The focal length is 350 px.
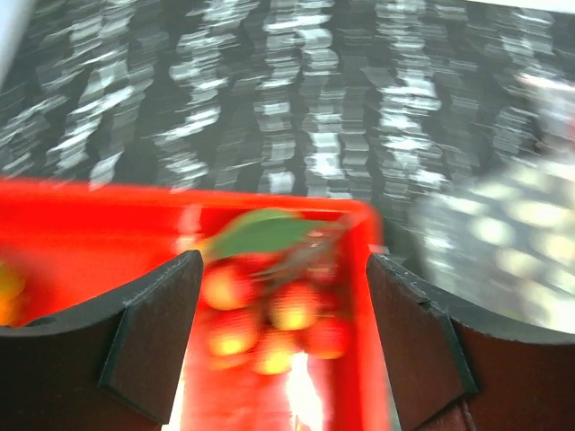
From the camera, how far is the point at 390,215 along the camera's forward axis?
40.5cm

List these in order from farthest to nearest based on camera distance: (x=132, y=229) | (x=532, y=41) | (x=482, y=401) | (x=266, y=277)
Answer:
(x=532, y=41)
(x=132, y=229)
(x=266, y=277)
(x=482, y=401)

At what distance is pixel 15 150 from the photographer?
0.39 metres

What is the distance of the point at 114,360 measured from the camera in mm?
75

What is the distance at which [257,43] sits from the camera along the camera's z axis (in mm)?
472

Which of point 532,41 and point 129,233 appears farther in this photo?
point 532,41

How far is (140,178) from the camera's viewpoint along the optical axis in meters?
0.39

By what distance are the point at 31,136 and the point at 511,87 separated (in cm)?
62.3

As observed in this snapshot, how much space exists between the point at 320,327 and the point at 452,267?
18.8 cm

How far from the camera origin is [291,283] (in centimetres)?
30.0

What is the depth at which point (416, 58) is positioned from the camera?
1.613 ft

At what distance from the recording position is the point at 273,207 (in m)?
0.31

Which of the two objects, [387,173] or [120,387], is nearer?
[120,387]

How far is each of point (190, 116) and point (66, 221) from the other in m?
0.18

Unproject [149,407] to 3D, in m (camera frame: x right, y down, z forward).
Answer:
(-0.038, 0.052, 0.095)

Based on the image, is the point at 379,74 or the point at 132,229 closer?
the point at 132,229

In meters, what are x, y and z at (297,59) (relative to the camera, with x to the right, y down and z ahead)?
(0.012, -0.214, 0.470)

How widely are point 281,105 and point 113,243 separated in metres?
0.25

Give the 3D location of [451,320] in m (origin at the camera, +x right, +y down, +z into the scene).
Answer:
(0.036, 0.023, 0.078)

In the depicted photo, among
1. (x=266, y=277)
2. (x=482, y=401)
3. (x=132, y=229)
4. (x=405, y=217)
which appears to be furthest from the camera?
(x=405, y=217)

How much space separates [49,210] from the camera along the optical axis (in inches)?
12.26

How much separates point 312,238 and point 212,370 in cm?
15.9

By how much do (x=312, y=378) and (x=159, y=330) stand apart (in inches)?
10.73
